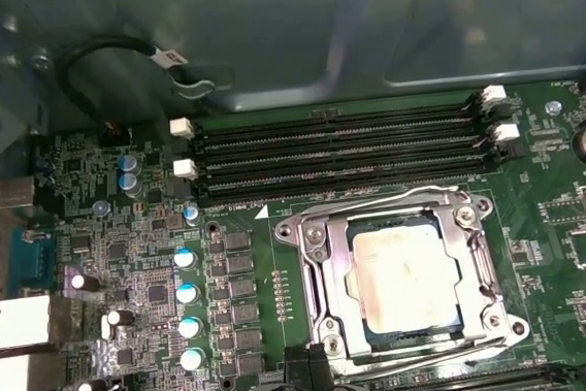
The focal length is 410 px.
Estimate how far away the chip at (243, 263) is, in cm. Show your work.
Actual size ≈ 1.1 cm
Opposite edges: (227, 265), (252, 262)
Size in the image = √((252 − 227)² + (265 − 262)²) = 25 px
Distance from the camera = focal length × actual size / size in the image = 410 × 1.1 / 25 = 18.0 cm
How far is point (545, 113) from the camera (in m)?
0.21
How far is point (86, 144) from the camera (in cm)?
19.6
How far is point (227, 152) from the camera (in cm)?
19.2
